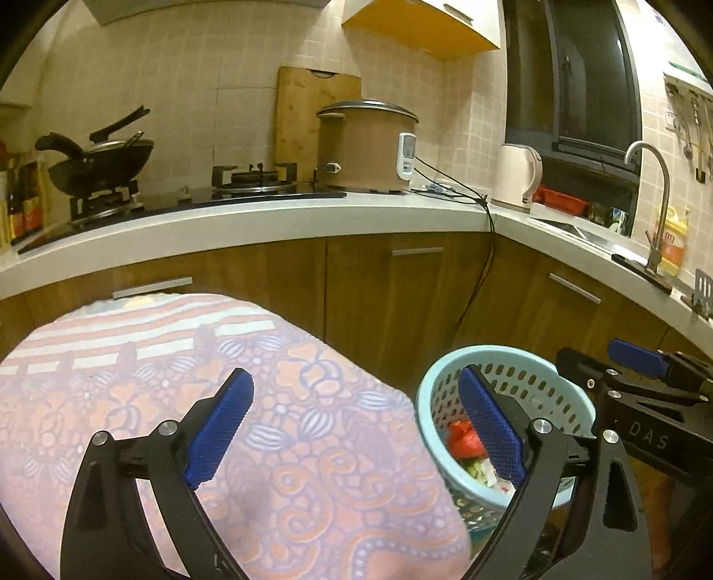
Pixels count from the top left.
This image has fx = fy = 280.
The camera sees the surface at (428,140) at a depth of 108 cm.
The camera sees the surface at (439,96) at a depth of 100 cm.
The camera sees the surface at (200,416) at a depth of 7 cm.
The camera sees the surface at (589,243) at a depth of 46 cm.
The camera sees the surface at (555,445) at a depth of 5 cm.
